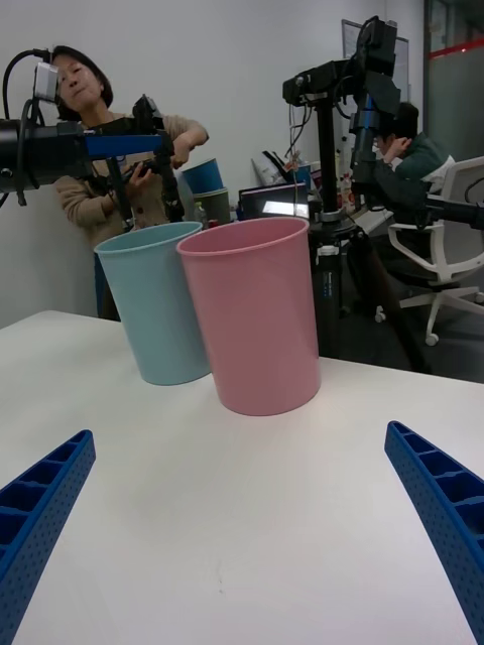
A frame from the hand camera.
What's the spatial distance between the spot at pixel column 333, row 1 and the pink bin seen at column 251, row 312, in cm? 373.3 cm
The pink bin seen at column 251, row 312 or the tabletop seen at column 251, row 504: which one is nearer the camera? The tabletop
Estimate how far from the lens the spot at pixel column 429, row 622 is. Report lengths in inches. 10.3 in
